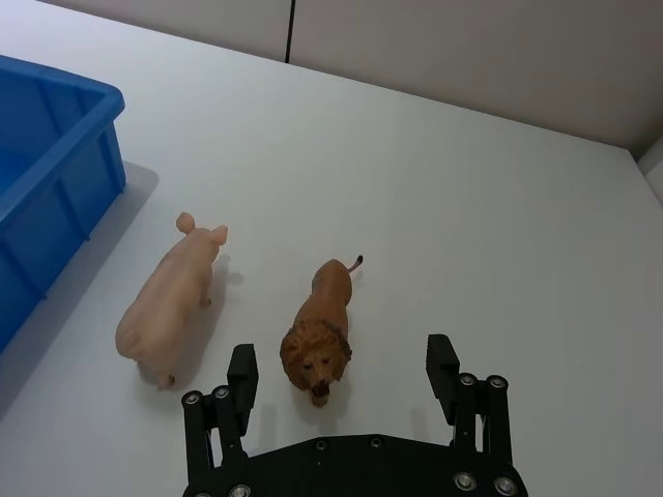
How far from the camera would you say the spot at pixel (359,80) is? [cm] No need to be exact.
47
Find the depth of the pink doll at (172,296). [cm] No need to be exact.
20
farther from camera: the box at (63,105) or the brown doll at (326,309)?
box
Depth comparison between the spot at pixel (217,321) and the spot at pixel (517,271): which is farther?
spot at pixel (517,271)
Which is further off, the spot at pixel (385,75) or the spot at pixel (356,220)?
spot at pixel (385,75)
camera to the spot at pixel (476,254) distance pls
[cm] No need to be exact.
32
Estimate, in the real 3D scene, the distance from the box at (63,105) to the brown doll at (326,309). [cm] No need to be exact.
22
